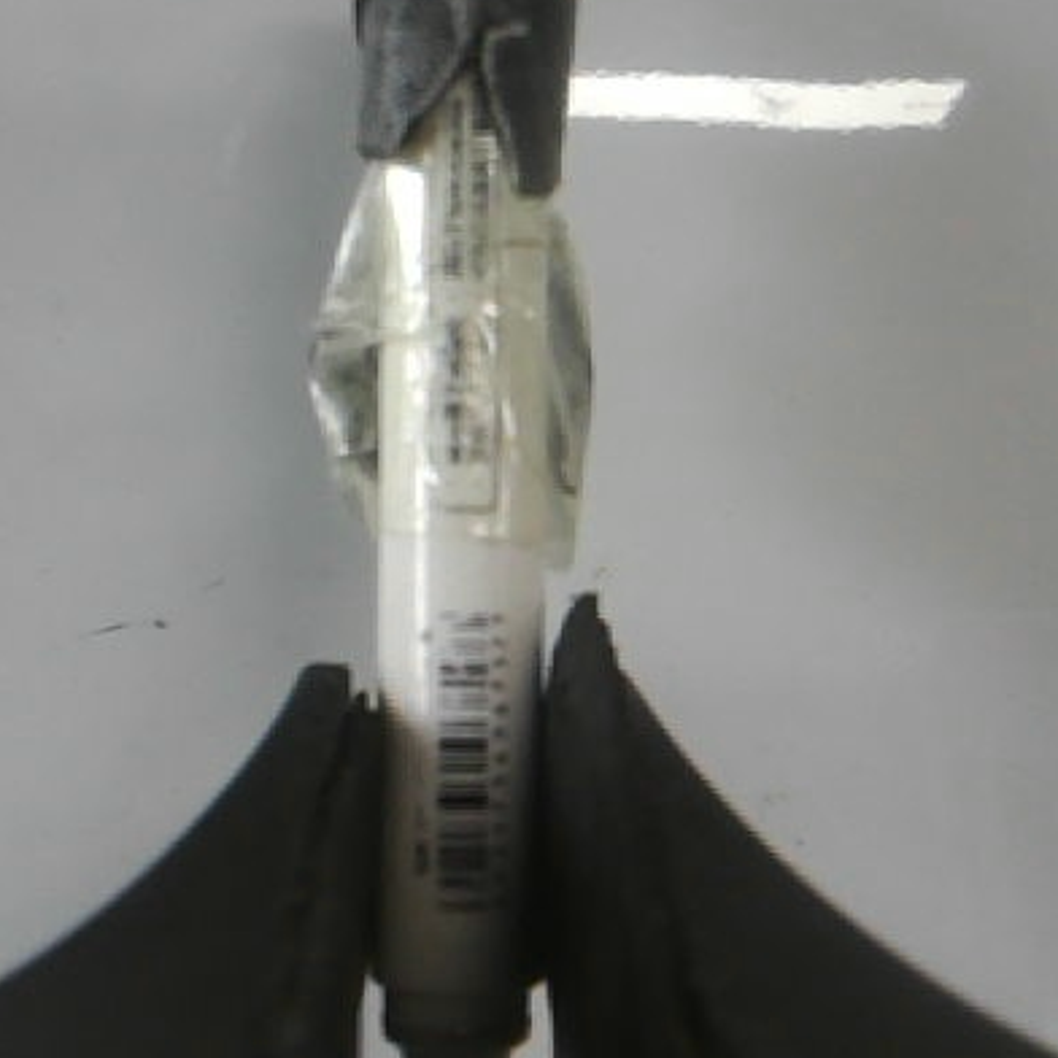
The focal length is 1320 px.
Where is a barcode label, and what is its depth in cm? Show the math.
Location: (470, 635)
Endpoints: (470, 614), (470, 908)
Size in pixels = 908 - 614 = 294 px
True size ≈ 2.3 cm
Distance from the camera = focal length × true size / size in pixels = 1320 × 2.3 / 294 = 10.3 cm
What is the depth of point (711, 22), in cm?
16.6
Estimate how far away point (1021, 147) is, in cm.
16.9
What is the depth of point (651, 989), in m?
0.07
